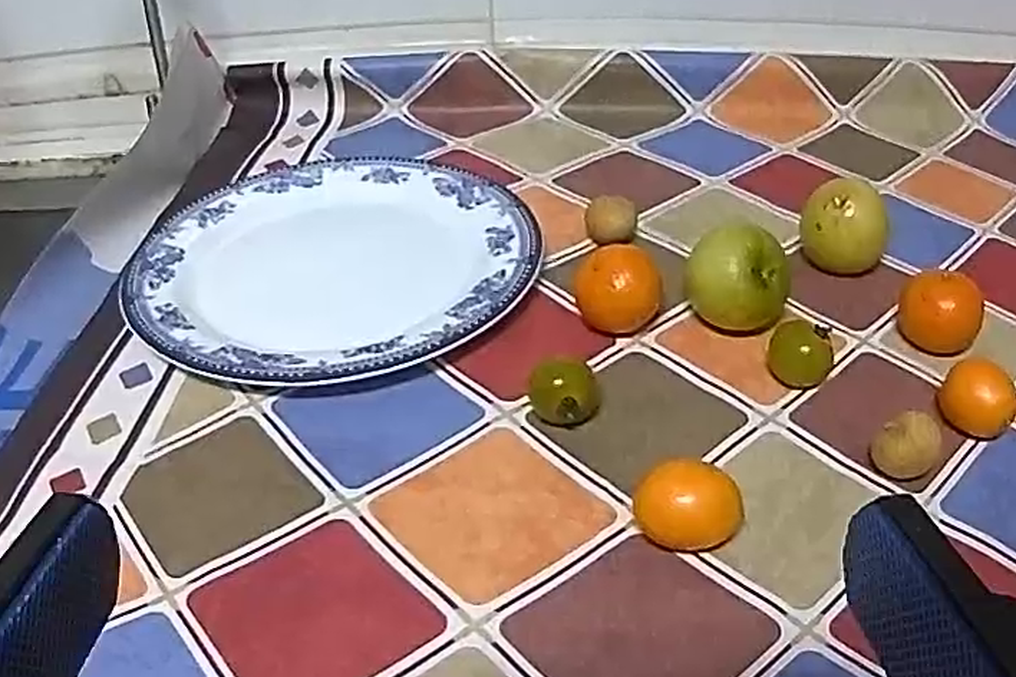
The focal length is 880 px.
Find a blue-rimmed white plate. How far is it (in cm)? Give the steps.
Location: (335, 274)
Endpoints: (121, 284), (541, 263)
Size in the image = sqrt((541 - 121)**2 + (284 - 263)**2) = 421 px
True size ~ 21.8 cm
Depth = focal length * true size / size in the image = 880 * 21.8 / 421 = 45.6 cm
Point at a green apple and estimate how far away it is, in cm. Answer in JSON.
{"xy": [736, 277], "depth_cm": 37.8}
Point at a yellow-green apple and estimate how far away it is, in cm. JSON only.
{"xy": [844, 224], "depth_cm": 41.5}
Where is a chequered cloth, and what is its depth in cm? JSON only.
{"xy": [349, 626], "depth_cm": 27.2}
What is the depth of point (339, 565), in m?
0.295
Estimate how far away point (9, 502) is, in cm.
32.0
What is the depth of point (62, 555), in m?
0.091
